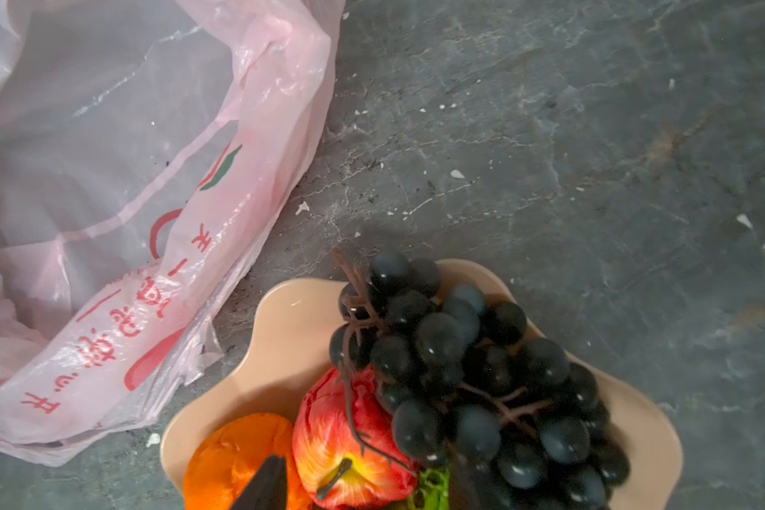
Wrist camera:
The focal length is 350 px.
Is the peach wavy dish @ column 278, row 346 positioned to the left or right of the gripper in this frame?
Left.
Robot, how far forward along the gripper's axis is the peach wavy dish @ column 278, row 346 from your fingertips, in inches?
4.0 inches.
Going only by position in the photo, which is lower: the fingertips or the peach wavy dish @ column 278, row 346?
The fingertips.
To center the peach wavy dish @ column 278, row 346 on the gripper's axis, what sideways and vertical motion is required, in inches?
Left 1.9 inches; down 1.6 inches.
